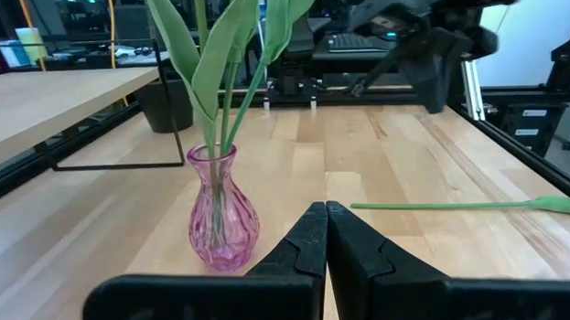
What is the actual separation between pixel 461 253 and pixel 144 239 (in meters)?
0.314

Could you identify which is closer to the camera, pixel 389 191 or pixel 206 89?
pixel 206 89

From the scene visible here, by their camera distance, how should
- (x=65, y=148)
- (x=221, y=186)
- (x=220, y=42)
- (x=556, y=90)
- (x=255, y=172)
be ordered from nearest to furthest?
1. (x=220, y=42)
2. (x=221, y=186)
3. (x=255, y=172)
4. (x=65, y=148)
5. (x=556, y=90)

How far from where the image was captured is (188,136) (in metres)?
0.563

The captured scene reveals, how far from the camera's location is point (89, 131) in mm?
571

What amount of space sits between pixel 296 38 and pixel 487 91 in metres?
0.449

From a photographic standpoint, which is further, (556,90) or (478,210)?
(556,90)

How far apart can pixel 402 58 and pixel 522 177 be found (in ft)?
0.779

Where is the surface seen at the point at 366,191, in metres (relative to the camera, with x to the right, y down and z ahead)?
(0.102, 0.039, 0.369)

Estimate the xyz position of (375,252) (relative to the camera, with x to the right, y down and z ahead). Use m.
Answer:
(0.020, 0.021, 0.066)

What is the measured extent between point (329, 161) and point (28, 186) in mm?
431

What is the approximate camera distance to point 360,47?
95.4 cm

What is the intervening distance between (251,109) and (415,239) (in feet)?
1.626

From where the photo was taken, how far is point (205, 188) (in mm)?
220

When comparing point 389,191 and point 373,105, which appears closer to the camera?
point 389,191

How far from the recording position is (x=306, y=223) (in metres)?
0.084

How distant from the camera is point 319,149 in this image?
1.594 ft

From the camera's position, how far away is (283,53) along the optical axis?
0.626 m

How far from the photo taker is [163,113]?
56.0 centimetres

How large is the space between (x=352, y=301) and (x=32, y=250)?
0.364m

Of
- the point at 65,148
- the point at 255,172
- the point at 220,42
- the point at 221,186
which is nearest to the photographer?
the point at 220,42

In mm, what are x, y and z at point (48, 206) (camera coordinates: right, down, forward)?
(-299, 58, 374)

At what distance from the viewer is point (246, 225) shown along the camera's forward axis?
0.784 feet
